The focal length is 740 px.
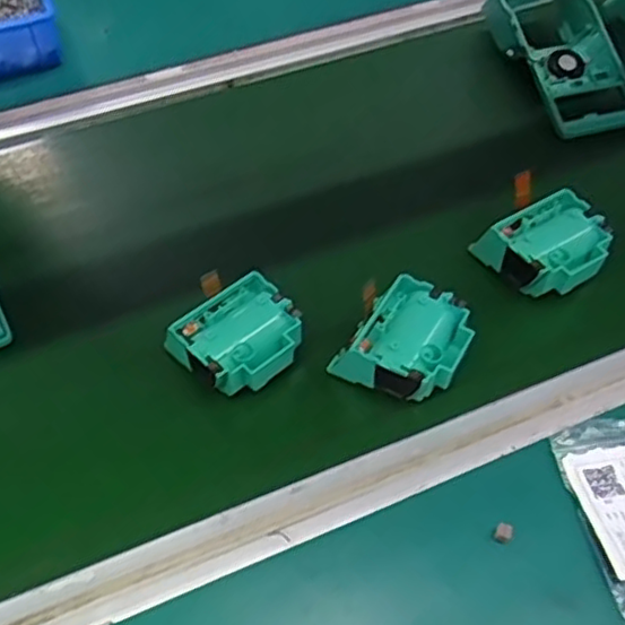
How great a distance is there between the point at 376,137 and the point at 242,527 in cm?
40.3

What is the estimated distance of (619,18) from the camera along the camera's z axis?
0.730m

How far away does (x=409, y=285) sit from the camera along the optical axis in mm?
496

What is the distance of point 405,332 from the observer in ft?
1.550

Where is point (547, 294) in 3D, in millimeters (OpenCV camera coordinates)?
(170, -13, 534)

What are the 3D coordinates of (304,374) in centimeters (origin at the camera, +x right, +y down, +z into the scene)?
(-0.5, 4.3, 50.5)

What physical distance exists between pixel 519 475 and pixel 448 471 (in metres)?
0.043

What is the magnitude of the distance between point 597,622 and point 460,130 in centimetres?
44.3

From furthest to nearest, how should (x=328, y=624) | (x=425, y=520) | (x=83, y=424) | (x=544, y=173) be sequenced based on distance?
(x=544, y=173) → (x=83, y=424) → (x=425, y=520) → (x=328, y=624)

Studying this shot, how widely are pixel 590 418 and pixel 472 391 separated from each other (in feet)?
0.248

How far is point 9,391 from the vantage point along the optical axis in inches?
20.42

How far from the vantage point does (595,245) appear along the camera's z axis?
0.529 meters

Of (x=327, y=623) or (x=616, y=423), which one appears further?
(x=616, y=423)

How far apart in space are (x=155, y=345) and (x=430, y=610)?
258mm

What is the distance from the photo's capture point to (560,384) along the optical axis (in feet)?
1.581

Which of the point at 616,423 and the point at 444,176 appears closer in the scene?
the point at 616,423

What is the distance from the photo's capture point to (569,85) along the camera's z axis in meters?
0.669

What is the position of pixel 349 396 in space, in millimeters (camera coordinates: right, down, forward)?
(25, 56, 491)

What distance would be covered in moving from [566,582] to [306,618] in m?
0.146

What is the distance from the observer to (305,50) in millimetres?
751

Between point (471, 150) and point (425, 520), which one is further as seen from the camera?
point (471, 150)

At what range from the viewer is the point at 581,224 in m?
0.533

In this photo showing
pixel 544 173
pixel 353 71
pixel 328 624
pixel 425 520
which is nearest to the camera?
pixel 328 624
